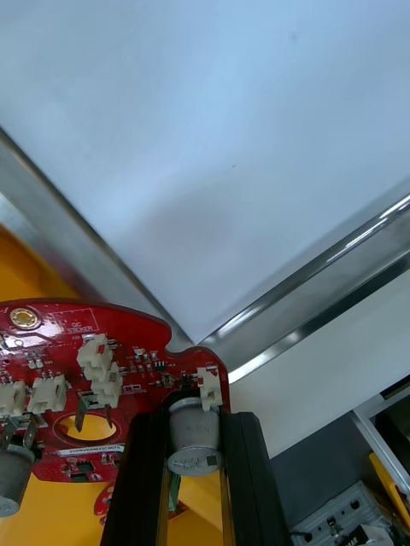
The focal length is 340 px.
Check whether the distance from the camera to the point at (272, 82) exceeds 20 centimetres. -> no
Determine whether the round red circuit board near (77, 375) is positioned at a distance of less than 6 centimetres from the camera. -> no
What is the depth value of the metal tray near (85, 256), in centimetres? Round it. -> 18 centimetres
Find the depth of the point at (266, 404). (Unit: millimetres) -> 260 millimetres
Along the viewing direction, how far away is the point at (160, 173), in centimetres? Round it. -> 18 centimetres
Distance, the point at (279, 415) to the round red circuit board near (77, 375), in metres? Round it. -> 0.21 metres
